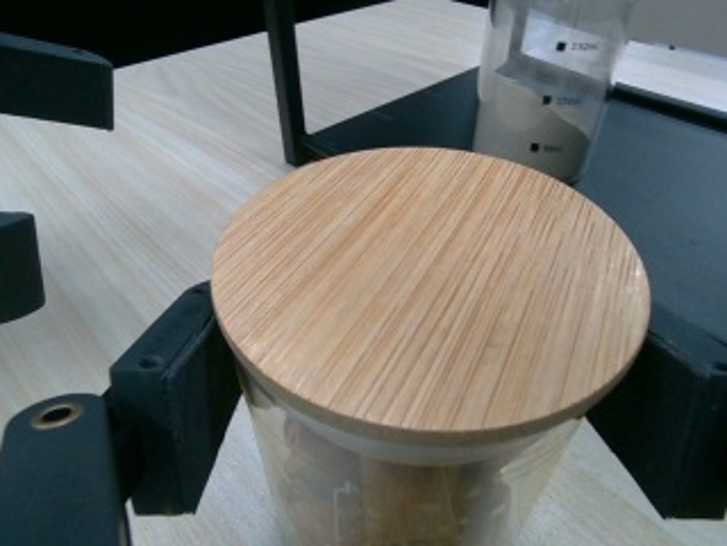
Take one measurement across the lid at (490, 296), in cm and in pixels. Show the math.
Physical size ≈ 6.2 cm
Endpoints: (212, 296), (648, 296)
Size in pixels = 648 − 212 = 436 px
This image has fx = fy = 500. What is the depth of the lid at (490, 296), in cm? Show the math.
Depth = focal length × physical size ÷ size in pixels = 500 × 6.2 ÷ 436 = 7.1 cm
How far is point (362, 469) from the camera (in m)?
0.062
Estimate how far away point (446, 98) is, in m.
0.353
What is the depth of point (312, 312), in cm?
6.7
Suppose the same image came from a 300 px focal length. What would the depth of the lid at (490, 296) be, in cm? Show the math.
Depth = focal length × physical size ÷ size in pixels = 300 × 6.2 ÷ 436 = 4.3 cm
